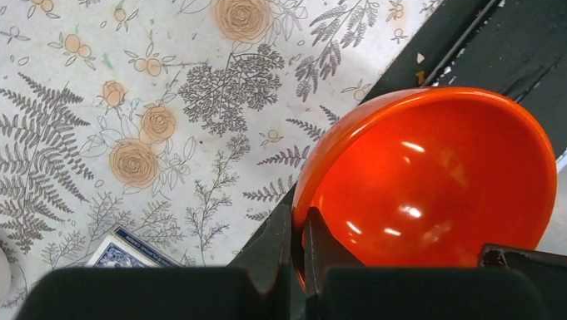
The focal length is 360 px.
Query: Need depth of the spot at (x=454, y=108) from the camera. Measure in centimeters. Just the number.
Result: 13.8
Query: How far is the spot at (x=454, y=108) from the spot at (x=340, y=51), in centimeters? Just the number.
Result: 13.9
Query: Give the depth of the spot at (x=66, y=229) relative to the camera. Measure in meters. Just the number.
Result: 0.319
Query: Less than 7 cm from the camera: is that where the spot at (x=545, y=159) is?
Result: No
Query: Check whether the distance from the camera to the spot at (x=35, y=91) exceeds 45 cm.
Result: No
